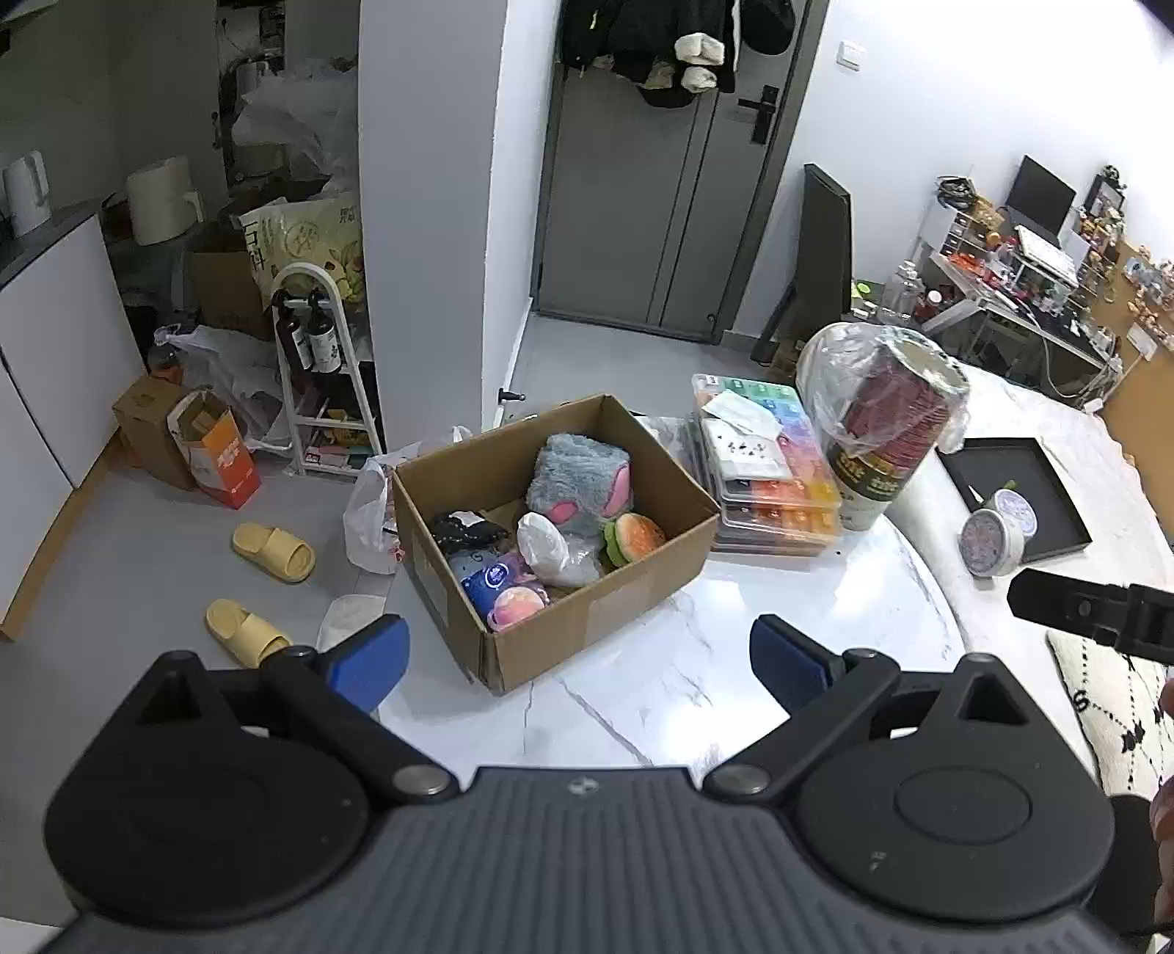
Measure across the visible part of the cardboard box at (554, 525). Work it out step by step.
Actual size ~ 18.0 cm
Edge pixels: (501, 428), (612, 631)
Size in pixels = sqrt((612 - 501)**2 + (631 - 428)**2) = 231 px
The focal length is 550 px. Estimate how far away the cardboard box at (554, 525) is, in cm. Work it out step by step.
Depth = focal length * actual size / size in pixels = 550 * 18.0 / 231 = 42.9 cm
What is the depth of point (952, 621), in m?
0.481
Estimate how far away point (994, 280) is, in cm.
126.1
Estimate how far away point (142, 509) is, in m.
1.194
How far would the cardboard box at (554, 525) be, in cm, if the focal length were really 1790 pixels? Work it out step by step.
Depth = focal length * actual size / size in pixels = 1790 * 18.0 / 231 = 139.5 cm
